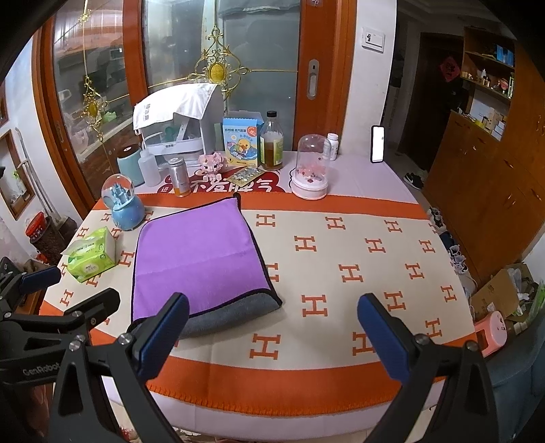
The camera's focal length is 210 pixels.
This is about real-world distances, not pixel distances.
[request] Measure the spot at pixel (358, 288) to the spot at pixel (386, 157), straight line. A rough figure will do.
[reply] 112 inches
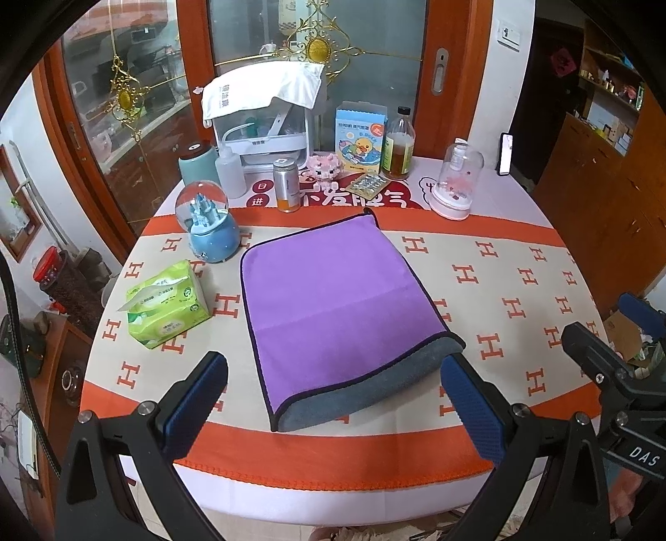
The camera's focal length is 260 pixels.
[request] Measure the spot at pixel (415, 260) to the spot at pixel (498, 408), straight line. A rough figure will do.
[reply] 17 inches
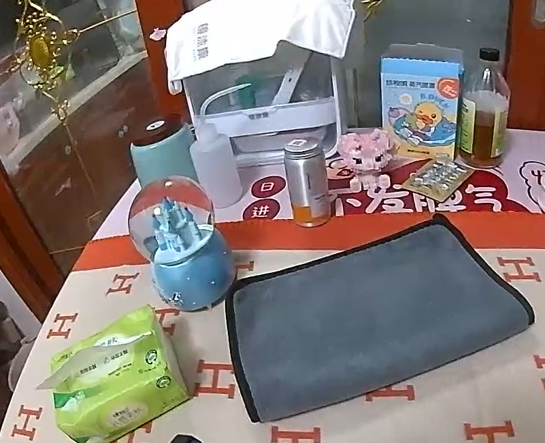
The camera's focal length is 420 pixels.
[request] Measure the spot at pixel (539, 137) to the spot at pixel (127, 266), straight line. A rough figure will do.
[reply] 30 inches
